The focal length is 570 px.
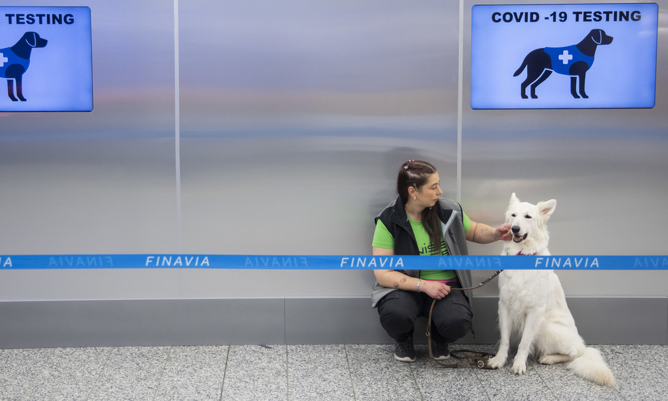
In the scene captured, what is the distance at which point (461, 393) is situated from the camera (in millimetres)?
2992

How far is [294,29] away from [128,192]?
1433 mm

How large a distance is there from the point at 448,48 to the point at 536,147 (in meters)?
0.83

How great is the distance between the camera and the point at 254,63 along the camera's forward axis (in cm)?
351

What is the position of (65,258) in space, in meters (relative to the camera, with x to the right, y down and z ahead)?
(-1.36, 0.29, 2.92)

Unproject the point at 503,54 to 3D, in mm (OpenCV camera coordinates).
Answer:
(1046, -901, 3549)

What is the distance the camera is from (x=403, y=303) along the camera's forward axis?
324 centimetres

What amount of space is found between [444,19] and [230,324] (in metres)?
2.32

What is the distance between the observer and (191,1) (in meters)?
3.45

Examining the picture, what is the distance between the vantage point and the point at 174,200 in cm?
358

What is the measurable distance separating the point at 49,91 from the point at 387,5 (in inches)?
83.3

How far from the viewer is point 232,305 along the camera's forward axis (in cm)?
364

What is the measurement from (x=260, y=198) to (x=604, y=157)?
218 cm

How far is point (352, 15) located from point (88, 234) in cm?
213

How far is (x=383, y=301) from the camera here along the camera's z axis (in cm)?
330

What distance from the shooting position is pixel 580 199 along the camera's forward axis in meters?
3.65

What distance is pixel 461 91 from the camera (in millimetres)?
3549

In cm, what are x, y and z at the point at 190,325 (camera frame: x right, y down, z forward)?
(-91, 79, 364)
